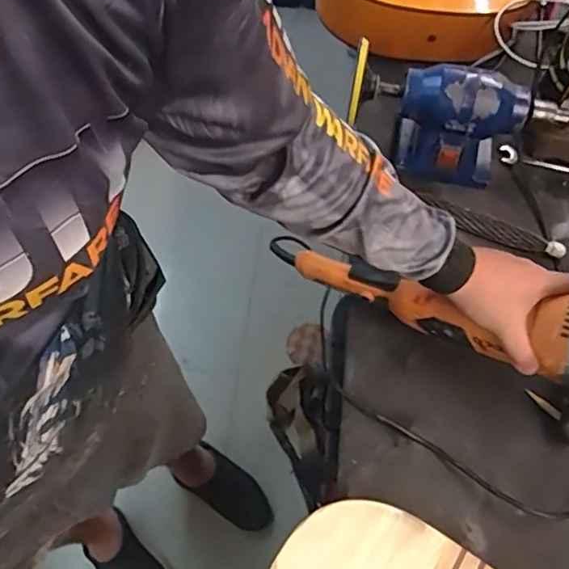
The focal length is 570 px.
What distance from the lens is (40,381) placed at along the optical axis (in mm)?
333

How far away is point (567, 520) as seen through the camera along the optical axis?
0.614m

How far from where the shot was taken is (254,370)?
1471mm

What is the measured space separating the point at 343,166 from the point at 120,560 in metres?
1.121

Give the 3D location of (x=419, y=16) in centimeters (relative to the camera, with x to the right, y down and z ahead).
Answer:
(21.7, -42.8, 89.8)

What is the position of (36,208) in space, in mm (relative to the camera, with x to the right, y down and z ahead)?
(-102, -31, 240)

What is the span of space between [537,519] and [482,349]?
185 millimetres

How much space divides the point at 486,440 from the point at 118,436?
1.357 feet

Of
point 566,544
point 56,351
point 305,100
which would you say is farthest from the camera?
point 566,544

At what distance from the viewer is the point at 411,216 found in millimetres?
530

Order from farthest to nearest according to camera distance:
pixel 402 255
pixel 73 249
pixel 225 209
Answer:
1. pixel 225 209
2. pixel 402 255
3. pixel 73 249

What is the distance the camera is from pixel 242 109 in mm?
356

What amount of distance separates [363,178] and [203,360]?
3.443 feet

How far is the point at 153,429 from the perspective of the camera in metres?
0.705

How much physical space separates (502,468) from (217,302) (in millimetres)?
988

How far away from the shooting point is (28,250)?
247mm

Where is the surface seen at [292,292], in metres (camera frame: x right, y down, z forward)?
(0.022, 0.020, 1.540)

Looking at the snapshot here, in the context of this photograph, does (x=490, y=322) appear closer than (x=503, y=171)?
Yes

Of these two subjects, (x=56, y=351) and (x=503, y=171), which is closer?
(x=56, y=351)

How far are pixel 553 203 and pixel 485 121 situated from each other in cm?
16.5

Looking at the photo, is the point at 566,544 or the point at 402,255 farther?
the point at 566,544

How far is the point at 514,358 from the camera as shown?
587 millimetres

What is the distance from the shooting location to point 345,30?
95.3 cm
